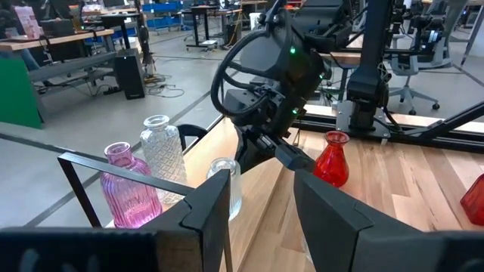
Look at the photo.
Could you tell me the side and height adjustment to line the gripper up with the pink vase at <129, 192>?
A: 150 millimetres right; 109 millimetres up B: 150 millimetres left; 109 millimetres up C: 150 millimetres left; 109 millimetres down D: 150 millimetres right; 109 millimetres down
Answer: C
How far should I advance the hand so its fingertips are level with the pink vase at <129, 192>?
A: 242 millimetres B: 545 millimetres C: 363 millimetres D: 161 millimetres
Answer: D
